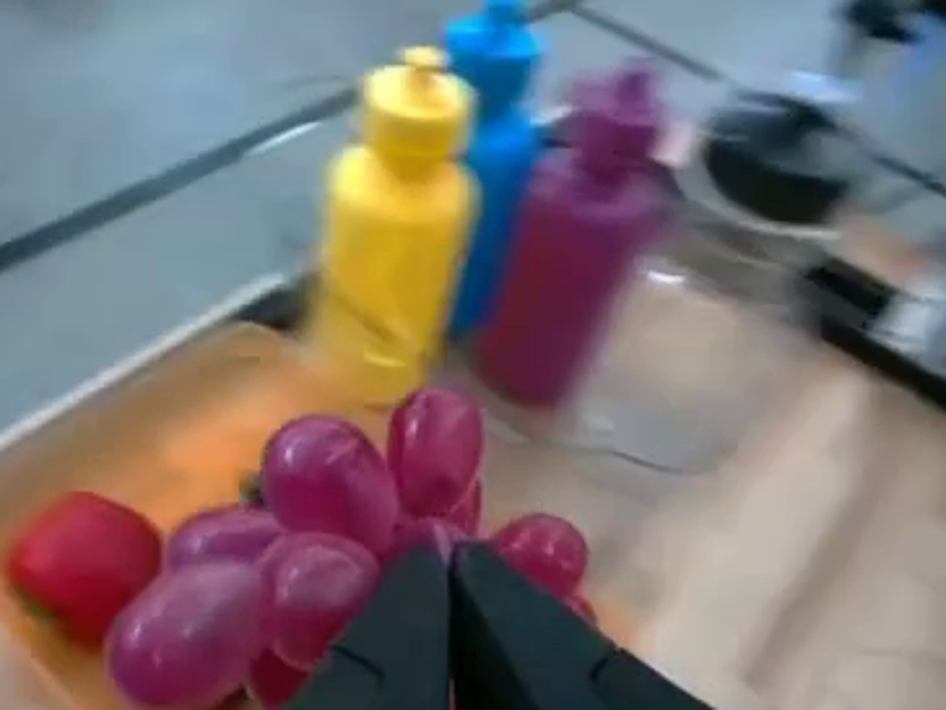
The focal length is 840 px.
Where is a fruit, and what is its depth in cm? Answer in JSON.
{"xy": [84, 563], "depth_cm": 34.4}
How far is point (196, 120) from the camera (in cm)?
222.4
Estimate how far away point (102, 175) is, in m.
2.025
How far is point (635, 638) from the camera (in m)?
0.419
